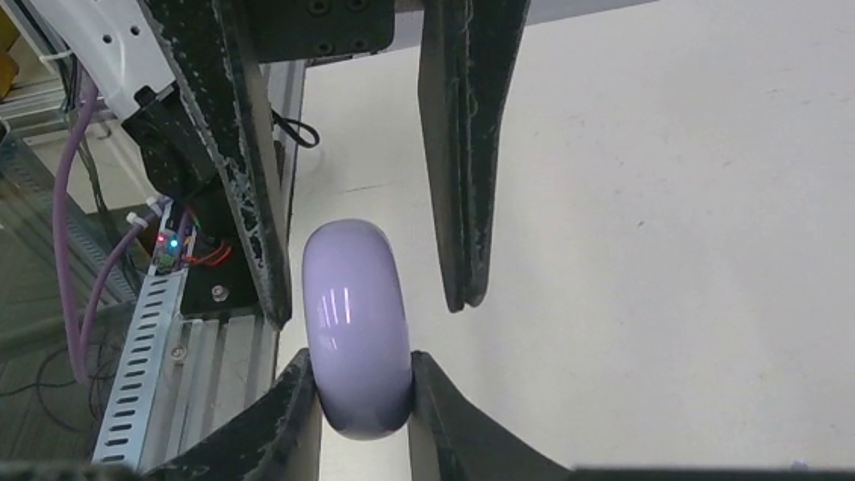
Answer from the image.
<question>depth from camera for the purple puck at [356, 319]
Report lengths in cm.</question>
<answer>about 11.6 centimeters</answer>
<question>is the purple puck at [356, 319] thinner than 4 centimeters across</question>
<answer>yes</answer>
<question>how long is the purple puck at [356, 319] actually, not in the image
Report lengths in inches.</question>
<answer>about 1.9 inches</answer>
